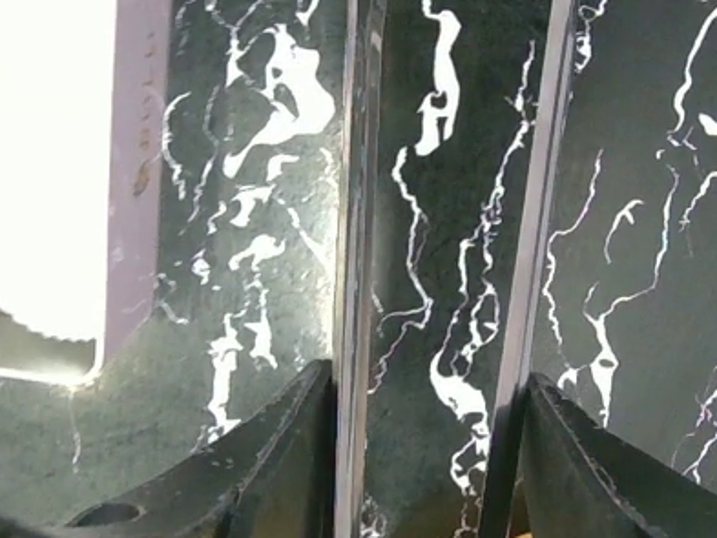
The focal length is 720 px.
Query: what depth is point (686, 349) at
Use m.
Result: 0.292
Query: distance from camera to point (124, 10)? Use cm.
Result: 22.9
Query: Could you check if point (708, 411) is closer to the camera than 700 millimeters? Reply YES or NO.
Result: YES
